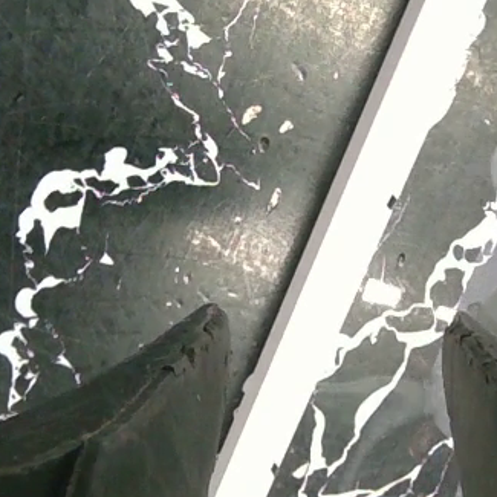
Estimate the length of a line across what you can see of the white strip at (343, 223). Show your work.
Physical size ≈ 2.1 cm
Endpoints: (320, 214), (378, 239)
Apparent size = √((378 - 320)² + (239 - 214)²) = 63 px
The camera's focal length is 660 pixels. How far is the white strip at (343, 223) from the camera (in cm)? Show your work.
Depth = focal length · physical size / apparent size = 660 · 2.1 / 63 = 22.0 cm
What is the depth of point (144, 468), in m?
0.085
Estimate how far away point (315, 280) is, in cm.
22.1
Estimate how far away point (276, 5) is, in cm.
19.8
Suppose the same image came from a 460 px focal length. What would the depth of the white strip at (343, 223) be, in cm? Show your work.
Depth = focal length · physical size / apparent size = 460 · 2.1 / 63 = 15.3 cm
